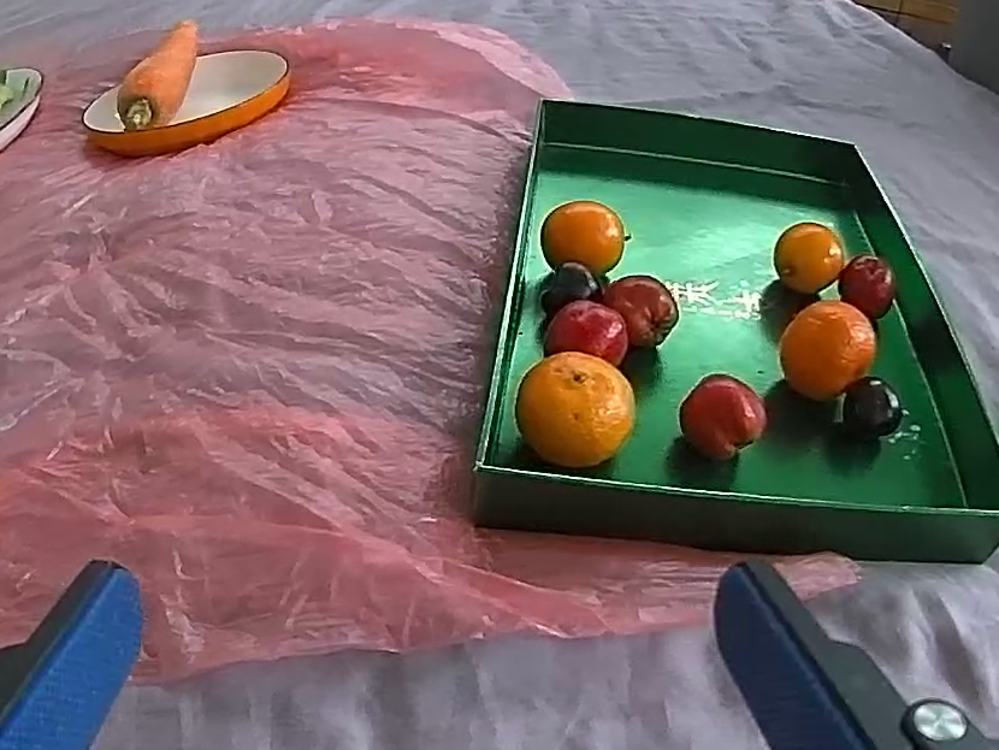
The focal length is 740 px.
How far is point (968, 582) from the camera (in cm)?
22.1
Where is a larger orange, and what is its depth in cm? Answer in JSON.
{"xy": [573, 400], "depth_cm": 26.3}
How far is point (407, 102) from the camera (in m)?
0.499
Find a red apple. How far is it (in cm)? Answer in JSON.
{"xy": [721, 415], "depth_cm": 26.7}
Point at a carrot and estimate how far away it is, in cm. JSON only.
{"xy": [152, 90], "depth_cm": 49.2}
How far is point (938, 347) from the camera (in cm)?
29.7
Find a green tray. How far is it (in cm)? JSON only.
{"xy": [701, 193], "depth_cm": 42.4}
